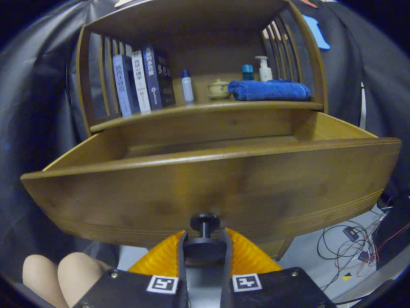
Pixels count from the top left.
Input: what depth is the pump bottle located at column 264, row 69 at
A. 48.3 cm
B. 71.4 cm
Output: A.
Input: What is the depth value of the countertop located at column 202, row 109?
A. 47.6 cm
B. 30.2 cm
Output: B.
Input: What's the range from the camera to the surface at column 120, row 98?
A. 188.0 cm
B. 91.9 cm
C. 44.9 cm
Output: C.
Input: What is the distance between the camera and the wooden drawer located at column 202, row 183?
A. 36.5 cm
B. 21.5 cm
C. 62.1 cm
D. 12.7 cm
Output: D.
